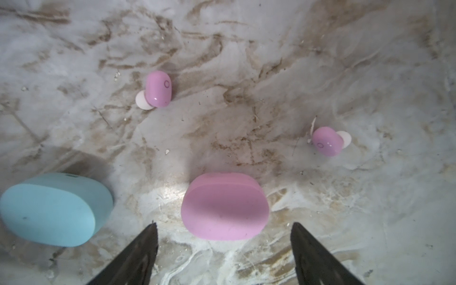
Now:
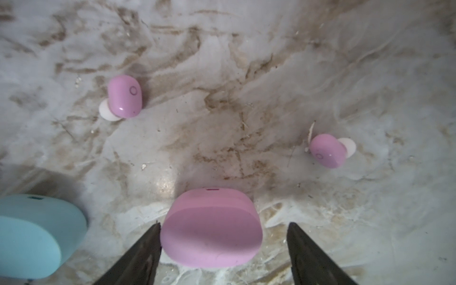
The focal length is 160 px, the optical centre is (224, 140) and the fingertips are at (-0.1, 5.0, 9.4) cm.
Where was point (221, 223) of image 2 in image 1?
[235, 199]
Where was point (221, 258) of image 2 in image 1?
[233, 230]
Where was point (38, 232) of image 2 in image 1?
[79, 203]
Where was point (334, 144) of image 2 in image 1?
[333, 135]
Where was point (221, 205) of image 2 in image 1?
[236, 183]
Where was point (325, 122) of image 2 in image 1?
[325, 117]
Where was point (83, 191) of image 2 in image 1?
[112, 172]
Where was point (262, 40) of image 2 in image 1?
[273, 47]
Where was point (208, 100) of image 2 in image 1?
[226, 95]
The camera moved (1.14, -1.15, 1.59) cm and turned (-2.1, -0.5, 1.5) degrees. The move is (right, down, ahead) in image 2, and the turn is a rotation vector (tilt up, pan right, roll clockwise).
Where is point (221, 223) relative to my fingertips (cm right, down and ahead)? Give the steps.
Same point in image 1: (235, 199)
Lens distortion: small
With the camera's turn undone = (235, 199) rotated by (2.1, 0.5, -1.5) degrees = (238, 192)
Parallax in y = 192 - 223 = -31 px
Pixels from centre = 192 - 140 = 52 px
Depth = (focal length * move down - pixels from centre * move ahead) / parallax = (160 * (-1.15) - 52 * 1.59) / (-31) = (-184 - 82.68) / (-31) = -266.68 / (-31) = 8.6 cm
Right of the camera: about -0.1 cm
Down from the camera: about 4.2 cm
Offset = (right, down, depth) - fingertips = (-0.1, 4.2, 8.6) - (-0.1, 5.0, 9.4) = (0.0, -0.8, -0.8) cm
If I closed now, would that point be between the fingertips? maybe
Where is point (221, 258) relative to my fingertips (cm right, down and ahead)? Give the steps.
Same point in image 1: (233, 230)
Lens distortion: small
With the camera's turn undone = (233, 230) rotated by (2.1, 0.5, -1.5) degrees = (236, 222)
Parallax in y = 222 - 258 = -36 px
Pixels from centre = 222 - 140 = 82 px
Depth = (focal length * move down - pixels from centre * move ahead) / parallax = (160 * (-1.15) - 82 * 1.59) / (-36) = (-184 - 130.38) / (-36) = -314.38 / (-36) = 8.7 cm
Right of the camera: about -0.1 cm
Down from the camera: about 6.0 cm
Offset = (right, down, depth) - fingertips = (-0.1, 6.0, 8.7) - (-0.1, 5.0, 9.4) = (0.0, 1.0, -0.7) cm
If I closed now, would that point be between the fingertips? yes
